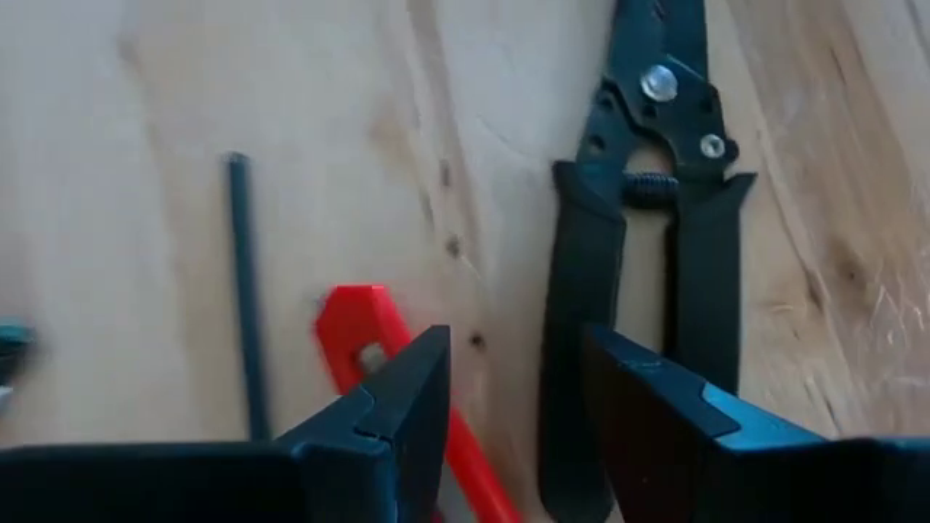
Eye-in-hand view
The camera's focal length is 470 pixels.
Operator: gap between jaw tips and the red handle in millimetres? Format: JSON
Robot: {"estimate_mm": 43}
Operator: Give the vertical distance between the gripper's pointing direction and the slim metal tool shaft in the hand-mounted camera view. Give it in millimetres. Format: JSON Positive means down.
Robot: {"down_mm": -35}
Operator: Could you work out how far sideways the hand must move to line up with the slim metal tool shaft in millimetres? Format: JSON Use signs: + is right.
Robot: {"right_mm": -82}
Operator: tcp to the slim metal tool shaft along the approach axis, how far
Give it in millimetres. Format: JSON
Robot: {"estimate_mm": 47}
